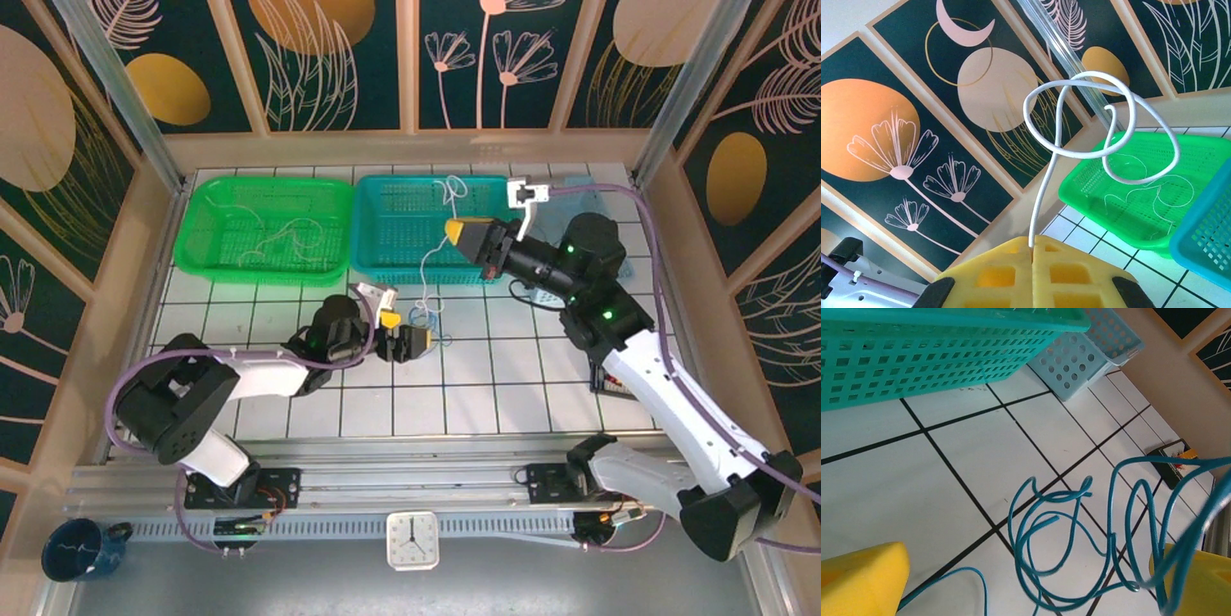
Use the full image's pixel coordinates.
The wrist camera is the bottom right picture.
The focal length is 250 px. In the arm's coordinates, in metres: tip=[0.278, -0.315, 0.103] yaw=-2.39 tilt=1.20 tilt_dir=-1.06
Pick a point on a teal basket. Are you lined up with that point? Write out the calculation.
Teal basket: pixel (949, 353)
Going straight down, the gripper lands at: (948, 598)
Offset right in the image ≈ -0.048 m
Offset up in the image ≈ 0.137 m
Image right, in the arm's axes = (cos(yaw), sin(yaw)) = (cos(-2.39), sin(-2.39)) = (-0.731, -0.683)
Image up, in the arm's axes = (-sin(yaw), cos(yaw)) = (0.683, -0.731)
Move = offset right × image right + offset up × image up = -0.048 × (-0.731, -0.683) + 0.137 × (0.683, -0.731) = (0.129, -0.067) m
Target = tip + move = (0.278, -0.315) + (0.129, -0.067) = (0.407, -0.382) m
Length of the move = √(0.129² + (-0.067)²) = 0.145 m
Lined up (within 0.02 m)? 0.145 ≥ 0.02, so no
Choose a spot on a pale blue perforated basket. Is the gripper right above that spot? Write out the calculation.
Pale blue perforated basket: pixel (1077, 359)
Going straight down, the gripper lands at: (948, 598)
Offset right in the image ≈ 0.088 m
Offset up in the image ≈ 0.258 m
Image right, in the arm's axes = (cos(yaw), sin(yaw)) = (cos(-2.39), sin(-2.39)) = (-0.731, -0.683)
Image up, in the arm's axes = (-sin(yaw), cos(yaw)) = (0.683, -0.731)
Move = offset right × image right + offset up × image up = 0.088 × (-0.731, -0.683) + 0.258 × (0.683, -0.731) = (0.112, -0.249) m
Target = tip + move = (0.278, -0.315) + (0.112, -0.249) = (0.390, -0.564) m
Length of the move = √(0.112² + (-0.249)²) = 0.273 m
Lined up (within 0.02 m)? 0.273 ≥ 0.02, so no
